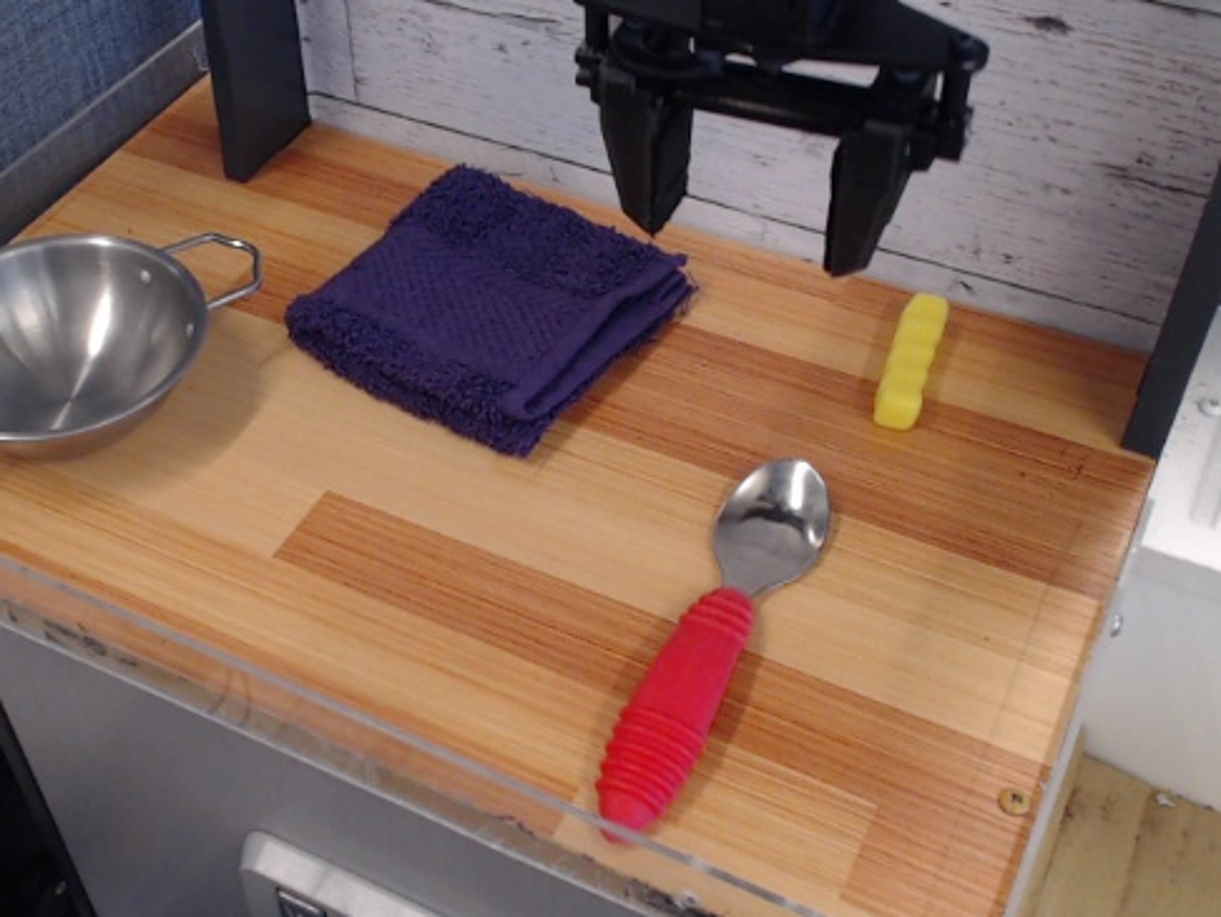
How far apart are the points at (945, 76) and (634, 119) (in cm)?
7.8
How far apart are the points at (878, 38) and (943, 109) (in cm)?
2.3
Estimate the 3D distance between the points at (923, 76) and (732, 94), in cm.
4.7
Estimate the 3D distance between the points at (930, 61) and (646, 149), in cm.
7.7
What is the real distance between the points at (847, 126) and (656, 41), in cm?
5.4
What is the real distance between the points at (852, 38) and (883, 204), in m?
0.041
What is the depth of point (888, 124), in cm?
35.9
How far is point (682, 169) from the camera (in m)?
0.424
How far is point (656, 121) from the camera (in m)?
0.393
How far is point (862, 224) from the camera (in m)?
0.381
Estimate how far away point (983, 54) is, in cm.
35.0
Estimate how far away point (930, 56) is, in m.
0.351
